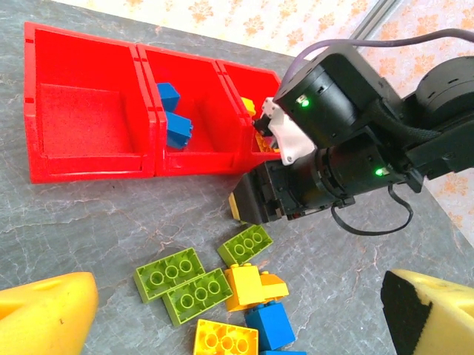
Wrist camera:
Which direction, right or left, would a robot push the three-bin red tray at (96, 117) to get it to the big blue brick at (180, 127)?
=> Right.
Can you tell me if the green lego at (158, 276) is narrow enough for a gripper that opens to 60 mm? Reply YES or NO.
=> YES.
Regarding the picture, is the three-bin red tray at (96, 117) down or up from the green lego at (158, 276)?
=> Up.
